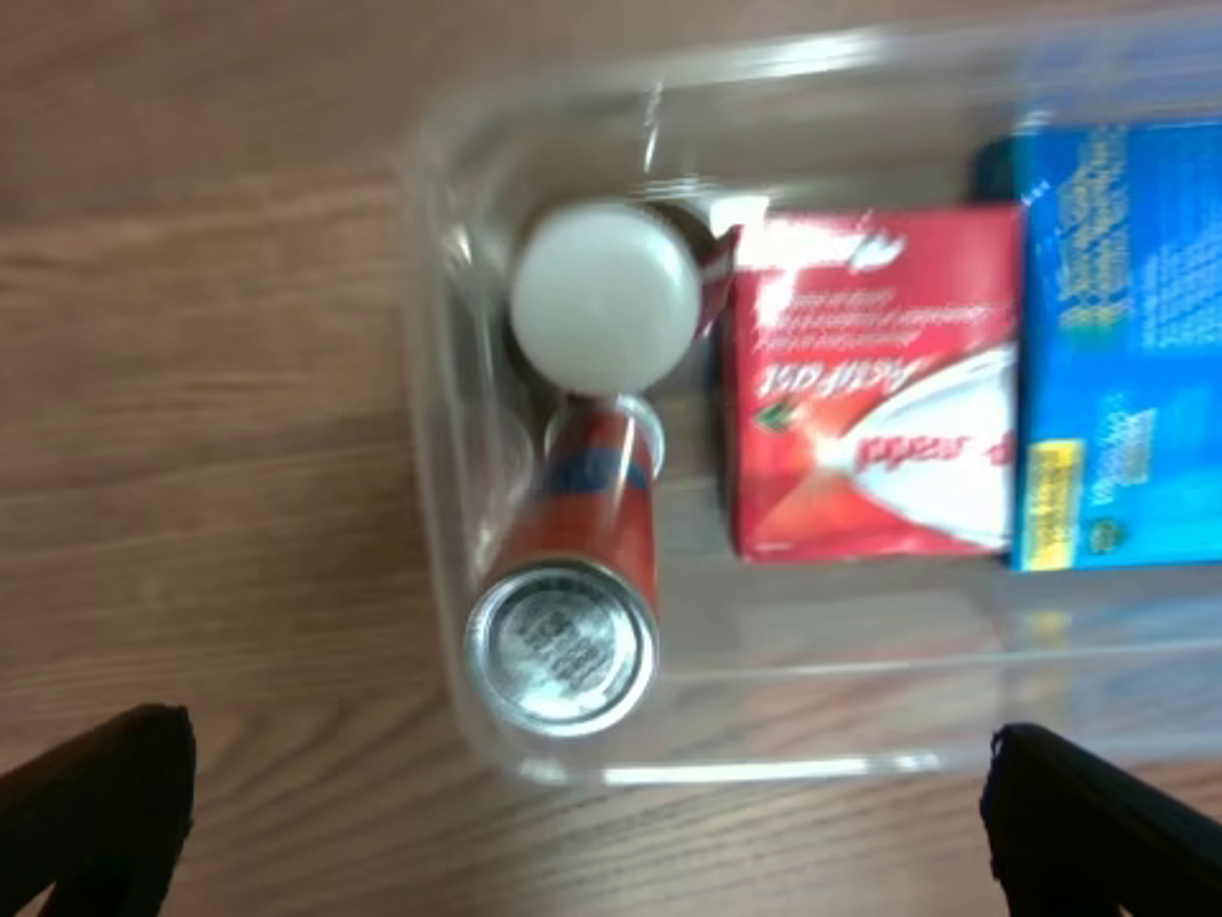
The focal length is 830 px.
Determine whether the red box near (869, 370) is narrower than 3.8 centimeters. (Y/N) N
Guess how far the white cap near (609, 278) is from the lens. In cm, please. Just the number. 12.3
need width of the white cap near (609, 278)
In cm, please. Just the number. 2.8
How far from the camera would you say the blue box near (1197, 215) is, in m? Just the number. 0.196
